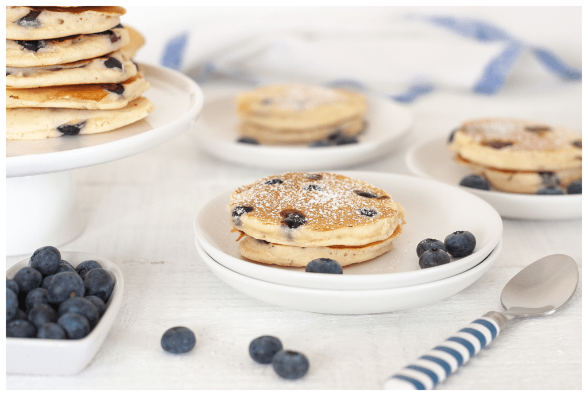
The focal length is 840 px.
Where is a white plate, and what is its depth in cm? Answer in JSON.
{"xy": [387, 268], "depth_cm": 40.5}
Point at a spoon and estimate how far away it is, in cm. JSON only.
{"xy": [481, 332], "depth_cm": 36.3}
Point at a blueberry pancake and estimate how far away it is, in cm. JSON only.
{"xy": [314, 219], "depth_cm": 39.5}
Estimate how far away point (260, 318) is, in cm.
39.0
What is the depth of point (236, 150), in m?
0.57
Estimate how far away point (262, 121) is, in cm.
60.3
